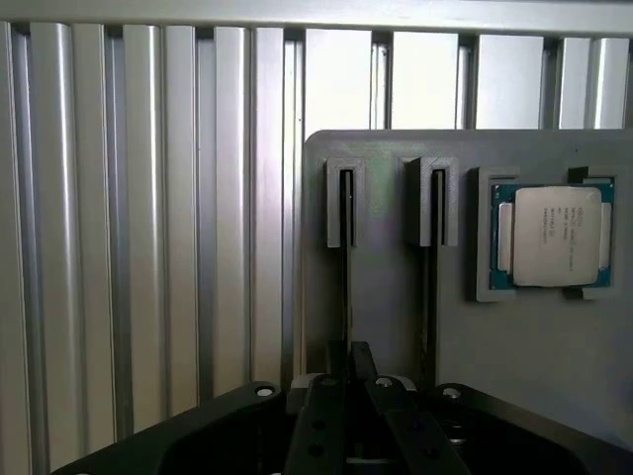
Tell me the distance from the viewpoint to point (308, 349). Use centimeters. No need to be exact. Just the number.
18

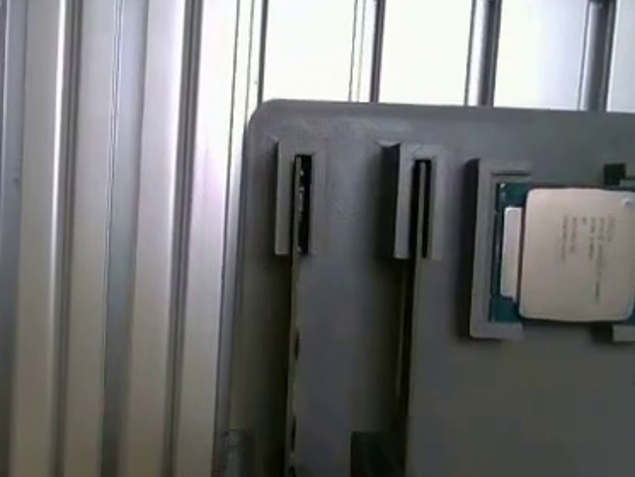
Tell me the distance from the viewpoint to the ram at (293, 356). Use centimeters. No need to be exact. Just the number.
22

